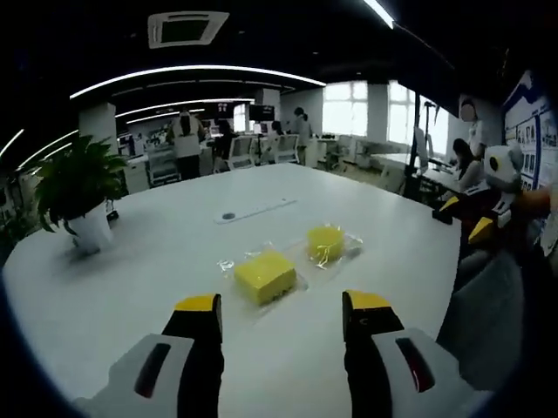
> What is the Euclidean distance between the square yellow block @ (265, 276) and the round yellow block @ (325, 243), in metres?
0.156 metres
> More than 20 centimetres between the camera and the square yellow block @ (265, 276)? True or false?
True
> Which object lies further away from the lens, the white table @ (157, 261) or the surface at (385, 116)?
The surface at (385, 116)
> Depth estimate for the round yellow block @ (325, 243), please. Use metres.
0.381 metres
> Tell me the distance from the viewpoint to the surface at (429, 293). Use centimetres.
25.5 centimetres
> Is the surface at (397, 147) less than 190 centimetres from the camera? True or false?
False
